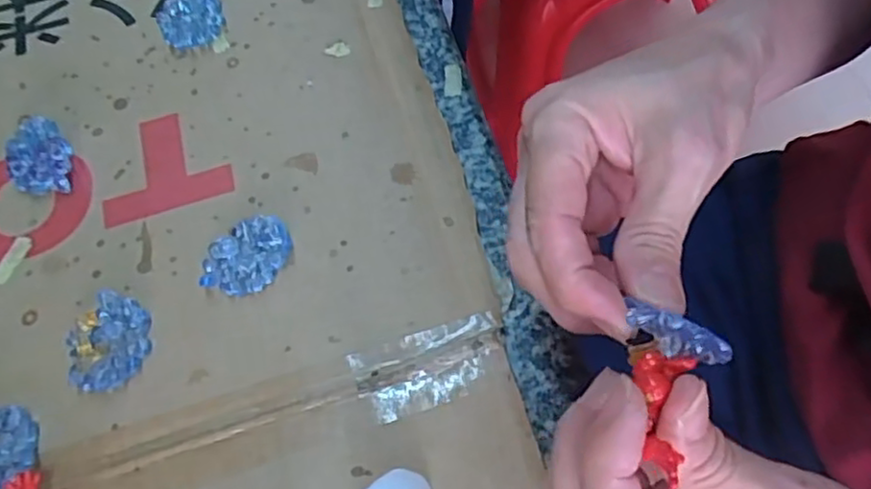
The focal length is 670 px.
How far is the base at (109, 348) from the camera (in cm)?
26.8
